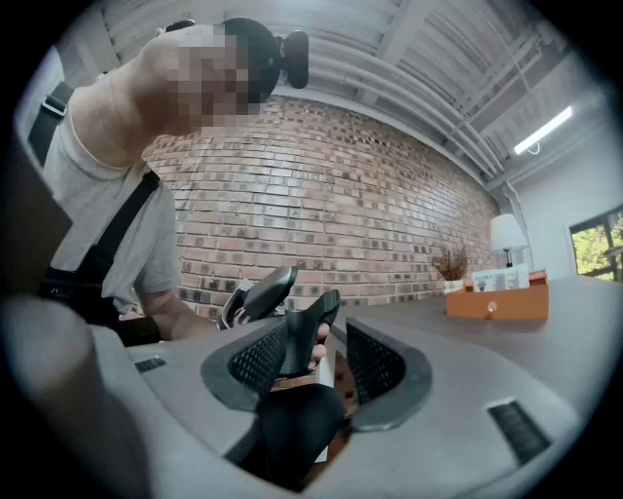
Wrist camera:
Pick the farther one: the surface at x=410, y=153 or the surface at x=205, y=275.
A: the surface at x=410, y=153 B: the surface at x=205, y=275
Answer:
A
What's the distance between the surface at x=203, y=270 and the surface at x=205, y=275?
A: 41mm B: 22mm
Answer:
B
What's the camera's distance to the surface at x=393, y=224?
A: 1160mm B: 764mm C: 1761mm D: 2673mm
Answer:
B
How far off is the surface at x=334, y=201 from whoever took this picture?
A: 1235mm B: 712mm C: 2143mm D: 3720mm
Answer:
B
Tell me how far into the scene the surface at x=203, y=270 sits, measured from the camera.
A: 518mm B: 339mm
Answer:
A
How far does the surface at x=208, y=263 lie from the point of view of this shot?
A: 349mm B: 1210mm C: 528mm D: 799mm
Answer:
C
